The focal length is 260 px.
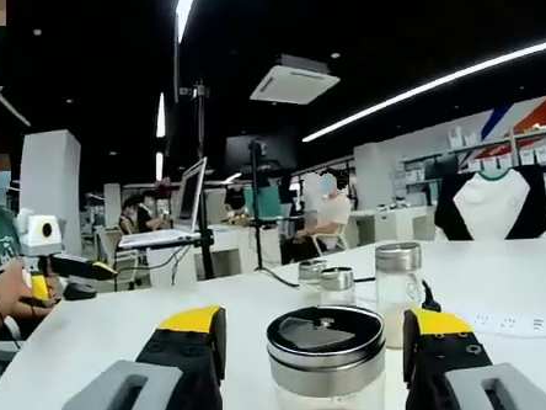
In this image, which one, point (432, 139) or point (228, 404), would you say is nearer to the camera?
point (228, 404)

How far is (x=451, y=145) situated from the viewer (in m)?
4.152

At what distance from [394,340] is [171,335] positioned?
0.889 feet

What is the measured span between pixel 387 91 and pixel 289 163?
9.063ft

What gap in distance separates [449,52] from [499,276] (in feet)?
11.897

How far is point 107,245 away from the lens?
7.344 feet

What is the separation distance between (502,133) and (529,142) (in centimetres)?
69.0

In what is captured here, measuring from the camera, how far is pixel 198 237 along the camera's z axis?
0.817 m

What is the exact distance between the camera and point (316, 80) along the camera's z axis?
9.924 feet

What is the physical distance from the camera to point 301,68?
2.778m

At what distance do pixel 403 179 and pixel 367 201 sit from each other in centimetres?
96.4

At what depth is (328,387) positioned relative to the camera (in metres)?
0.078

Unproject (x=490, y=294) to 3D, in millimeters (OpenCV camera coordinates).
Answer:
(349, 157, 298)

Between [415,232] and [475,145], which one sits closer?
[415,232]

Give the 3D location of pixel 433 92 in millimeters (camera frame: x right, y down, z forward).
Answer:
(2841, -2045, 3724)

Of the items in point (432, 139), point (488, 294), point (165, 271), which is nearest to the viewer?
point (488, 294)

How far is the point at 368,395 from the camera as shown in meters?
0.083

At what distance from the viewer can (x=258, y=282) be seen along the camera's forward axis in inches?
25.58

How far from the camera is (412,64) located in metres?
2.909

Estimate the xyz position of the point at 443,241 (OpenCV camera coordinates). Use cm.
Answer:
(63.1, 14.7, 81.6)

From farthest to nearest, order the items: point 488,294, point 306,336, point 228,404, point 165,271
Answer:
1. point 165,271
2. point 488,294
3. point 228,404
4. point 306,336

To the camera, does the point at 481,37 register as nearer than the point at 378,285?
No

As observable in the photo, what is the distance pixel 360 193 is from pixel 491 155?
2.969 m
